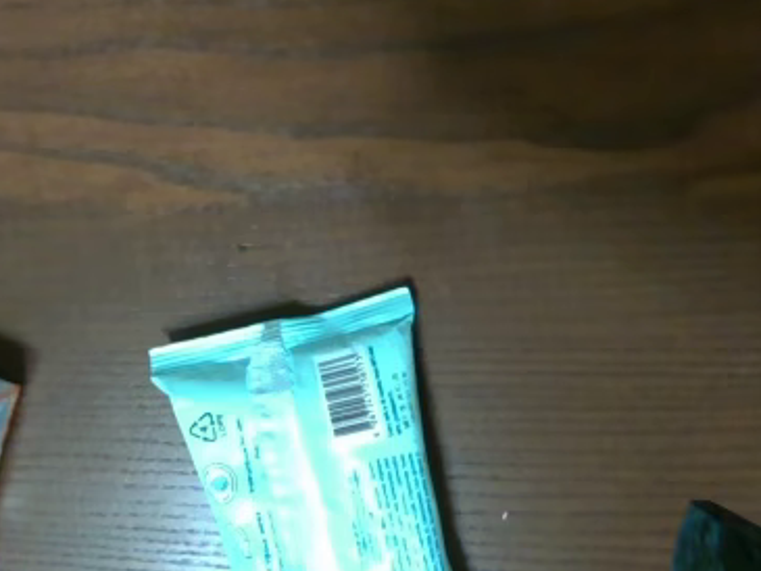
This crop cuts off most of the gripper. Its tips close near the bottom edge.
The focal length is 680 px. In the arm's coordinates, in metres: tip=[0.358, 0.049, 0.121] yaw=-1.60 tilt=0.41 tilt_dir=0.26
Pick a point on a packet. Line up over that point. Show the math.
Packet: pixel (288, 388)
Where the gripper would land: (367, 423)
Gap right in the picture: about -0.024 m
Gap up in the picture: about 0.010 m
Picture right, in the arm's axes = (cos(yaw), sin(yaw)) = (cos(-1.60), sin(-1.60)) = (-0.029, -1.000)
Picture up, in the arm's axes = (-sin(yaw), cos(yaw)) = (1.000, -0.029)
Move = gap right * picture right + gap up * picture up = -0.024 * (-0.029, -1.000) + 0.010 * (1.000, -0.029) = (0.011, 0.024) m
New position = tip + move = (0.358, 0.049) + (0.011, 0.024) = (0.369, 0.073) m
Distance to move = sqrt(0.011^2 + 0.024^2) = 0.026 m
Lined up before moving (within 0.02 m)? 0.026 >= 0.02, so no
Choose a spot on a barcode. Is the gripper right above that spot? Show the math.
Barcode: pixel (342, 374)
Where the gripper would land: (367, 423)
Gap right in the picture: about -0.008 m
Gap up in the picture: about 0.015 m
Picture right, in the arm's axes = (cos(yaw), sin(yaw)) = (cos(-1.60), sin(-1.60)) = (-0.029, -1.000)
Picture up, in the arm's axes = (-sin(yaw), cos(yaw)) = (1.000, -0.029)
Move = gap right * picture right + gap up * picture up = -0.008 * (-0.029, -1.000) + 0.015 * (1.000, -0.029) = (0.015, 0.008) m
New position = tip + move = (0.358, 0.049) + (0.015, 0.008) = (0.373, 0.057) m
Distance to move = sqrt(0.015^2 + 0.008^2) = 0.017 m
Lined up (within 0.02 m)? 0.017 < 0.02, so yes
